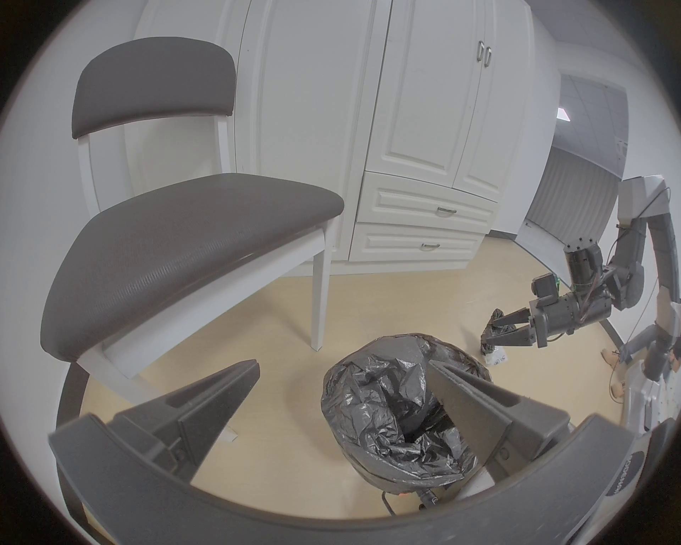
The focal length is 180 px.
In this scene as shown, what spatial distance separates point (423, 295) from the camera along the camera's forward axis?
785 mm

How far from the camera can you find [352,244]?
0.724 m

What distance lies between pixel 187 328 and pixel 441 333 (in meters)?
0.728

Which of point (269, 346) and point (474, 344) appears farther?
point (474, 344)

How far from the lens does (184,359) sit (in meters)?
0.409

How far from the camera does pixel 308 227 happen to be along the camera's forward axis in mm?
214

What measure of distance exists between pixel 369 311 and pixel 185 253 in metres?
0.624

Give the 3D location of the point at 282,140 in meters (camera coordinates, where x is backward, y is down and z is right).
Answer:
(-0.442, -0.381, -0.166)

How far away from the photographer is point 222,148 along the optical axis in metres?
0.367

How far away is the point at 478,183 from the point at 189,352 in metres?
1.275

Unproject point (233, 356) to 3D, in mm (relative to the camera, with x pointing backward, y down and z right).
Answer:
(-457, 238, -307)

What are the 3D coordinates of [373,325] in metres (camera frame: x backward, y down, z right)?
(-0.622, 0.181, 0.115)

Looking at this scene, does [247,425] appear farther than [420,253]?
No

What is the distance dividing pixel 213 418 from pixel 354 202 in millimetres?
648

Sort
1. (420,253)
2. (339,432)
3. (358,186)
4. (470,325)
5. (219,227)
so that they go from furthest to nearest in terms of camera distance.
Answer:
(420,253) → (470,325) → (358,186) → (339,432) → (219,227)

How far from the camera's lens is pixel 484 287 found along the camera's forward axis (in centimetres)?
89.3

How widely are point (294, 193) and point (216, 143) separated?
1.172 ft

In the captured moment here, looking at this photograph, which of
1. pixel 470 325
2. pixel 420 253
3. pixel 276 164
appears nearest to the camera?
pixel 276 164

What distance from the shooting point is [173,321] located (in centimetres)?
12.3

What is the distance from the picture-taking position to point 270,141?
1.424ft

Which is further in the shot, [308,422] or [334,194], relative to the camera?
[308,422]

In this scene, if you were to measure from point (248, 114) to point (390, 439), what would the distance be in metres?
0.745

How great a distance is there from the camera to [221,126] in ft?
1.099
